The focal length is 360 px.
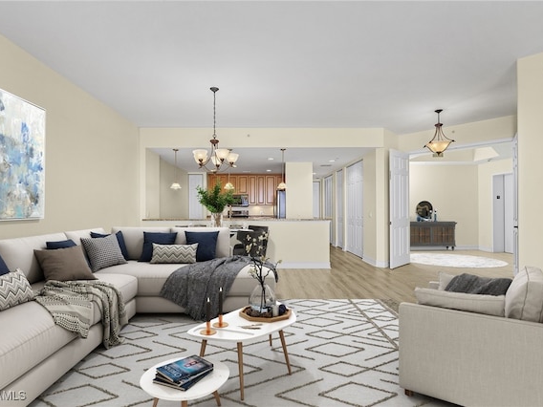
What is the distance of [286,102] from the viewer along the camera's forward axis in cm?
534

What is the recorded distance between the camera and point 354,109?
5.75 meters

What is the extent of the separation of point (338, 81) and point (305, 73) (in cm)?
54

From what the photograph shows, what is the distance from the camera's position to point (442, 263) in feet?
25.9

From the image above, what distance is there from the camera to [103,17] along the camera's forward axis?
297 centimetres

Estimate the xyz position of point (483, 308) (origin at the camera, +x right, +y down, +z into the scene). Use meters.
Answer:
(1.18, 0.58, 2.00)

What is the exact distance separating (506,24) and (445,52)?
60 centimetres

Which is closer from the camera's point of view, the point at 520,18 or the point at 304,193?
the point at 520,18

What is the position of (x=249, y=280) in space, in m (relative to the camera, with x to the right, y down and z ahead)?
(-0.24, 0.81, 3.75)

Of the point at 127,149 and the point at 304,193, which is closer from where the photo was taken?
the point at 127,149

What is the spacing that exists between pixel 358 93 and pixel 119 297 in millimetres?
3930

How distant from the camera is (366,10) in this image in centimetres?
289

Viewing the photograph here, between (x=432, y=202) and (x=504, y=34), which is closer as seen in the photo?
(x=504, y=34)

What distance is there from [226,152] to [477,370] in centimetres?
417

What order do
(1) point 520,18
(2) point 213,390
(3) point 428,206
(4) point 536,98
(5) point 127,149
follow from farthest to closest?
(3) point 428,206 → (5) point 127,149 → (4) point 536,98 → (1) point 520,18 → (2) point 213,390

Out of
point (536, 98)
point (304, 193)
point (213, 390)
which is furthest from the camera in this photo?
point (304, 193)

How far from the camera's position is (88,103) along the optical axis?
4.87 metres

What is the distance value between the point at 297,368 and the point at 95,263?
96.7 inches

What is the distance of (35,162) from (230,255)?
99.4 inches

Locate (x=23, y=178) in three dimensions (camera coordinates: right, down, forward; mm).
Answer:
(-2437, -249, 3455)

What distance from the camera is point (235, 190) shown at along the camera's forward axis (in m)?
11.6

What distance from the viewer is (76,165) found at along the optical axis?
4.49m

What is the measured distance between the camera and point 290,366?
2.59 meters
